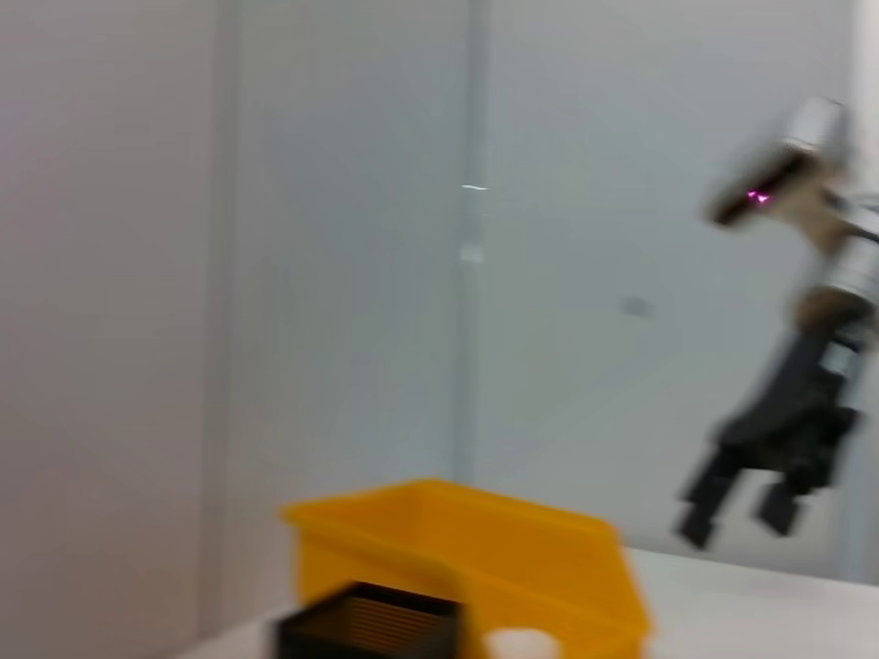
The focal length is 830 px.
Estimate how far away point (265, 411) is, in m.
0.718
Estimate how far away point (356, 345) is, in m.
0.827
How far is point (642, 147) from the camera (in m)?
0.922
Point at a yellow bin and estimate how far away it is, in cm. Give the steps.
Location: (526, 563)
Edge pixels: (302, 532), (646, 616)
Span in the image = √((646 − 302)² + (616 − 532)²) = 354 px
True span ≈ 23.1 cm
Distance from the camera = focal length × true span / span in the image = 830 × 23.1 / 354 = 54.2 cm
